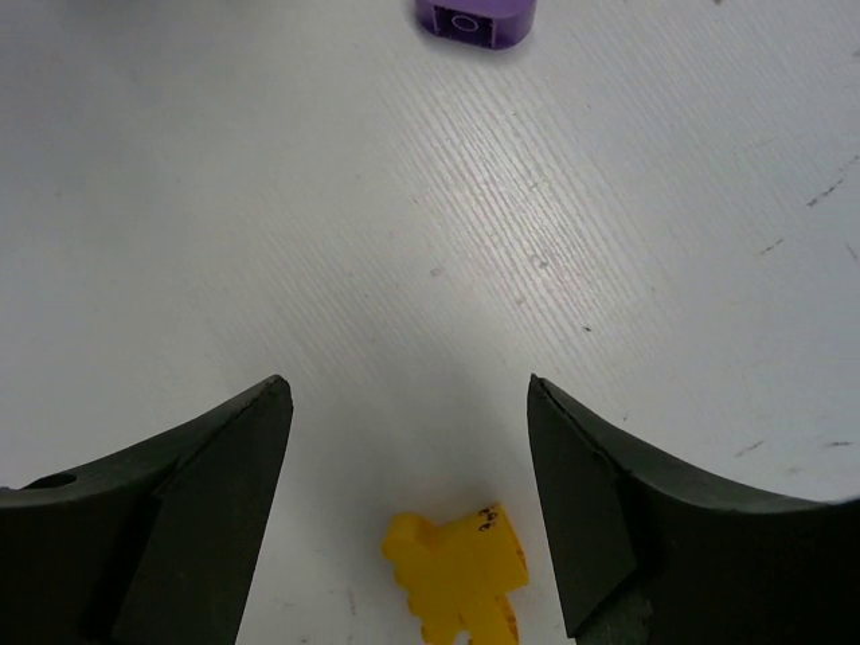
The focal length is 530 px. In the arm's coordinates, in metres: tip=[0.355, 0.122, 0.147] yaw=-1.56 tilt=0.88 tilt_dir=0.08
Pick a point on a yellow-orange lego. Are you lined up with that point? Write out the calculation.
Yellow-orange lego: pixel (458, 567)
Spot straight below the gripper: (439, 359)
Offset right in the picture ≈ 0.012 m
Offset up in the picture ≈ -0.100 m
Picture right, in the arm's axes = (cos(yaw), sin(yaw)) = (cos(-1.56), sin(-1.56)) = (0.011, -1.000)
Picture up, in the arm's axes = (-sin(yaw), cos(yaw)) = (1.000, 0.011)
Move = offset right × picture right + offset up × picture up = 0.012 × (0.011, -1.000) + (-0.100) × (1.000, 0.011) = (-0.100, -0.013) m
New position = tip + move = (0.355, 0.122) + (-0.100, -0.013) = (0.255, 0.109) m
Length of the move = √((-0.100)² + (-0.013)²) = 0.101 m
Lined up (within 0.02 m)? 0.101 ≥ 0.02, so no
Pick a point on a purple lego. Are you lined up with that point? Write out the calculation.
Purple lego: pixel (485, 23)
Spot straight below the gripper: (439, 359)
Offset right in the picture ≈ 0.023 m
Offset up in the picture ≈ 0.165 m
Picture right, in the arm's axes = (cos(yaw), sin(yaw)) = (cos(-1.56), sin(-1.56)) = (0.011, -1.000)
Picture up, in the arm's axes = (-sin(yaw), cos(yaw)) = (1.000, 0.011)
Move = offset right × picture right + offset up × picture up = 0.023 × (0.011, -1.000) + 0.165 × (1.000, 0.011) = (0.165, -0.021) m
New position = tip + move = (0.355, 0.122) + (0.165, -0.021) = (0.520, 0.101) m
Length of the move = √(0.165² + (-0.021)²) = 0.166 m
Lined up (within 0.02 m)? 0.166 ≥ 0.02, so no
